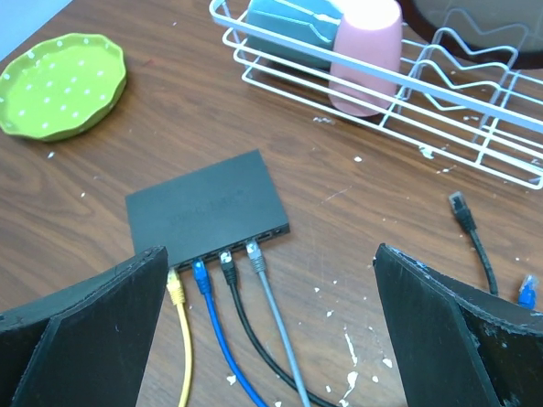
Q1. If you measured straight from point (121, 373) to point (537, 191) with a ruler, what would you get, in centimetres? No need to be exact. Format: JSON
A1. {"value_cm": 43}

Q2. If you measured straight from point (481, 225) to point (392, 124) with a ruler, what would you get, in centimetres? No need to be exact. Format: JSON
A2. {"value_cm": 15}

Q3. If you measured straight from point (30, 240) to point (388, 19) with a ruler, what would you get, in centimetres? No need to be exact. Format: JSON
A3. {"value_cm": 45}

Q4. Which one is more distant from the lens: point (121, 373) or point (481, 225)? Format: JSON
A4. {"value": "point (481, 225)"}

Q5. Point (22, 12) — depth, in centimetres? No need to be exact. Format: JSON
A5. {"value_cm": 59}

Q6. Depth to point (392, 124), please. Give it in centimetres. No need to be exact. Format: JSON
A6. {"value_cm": 43}

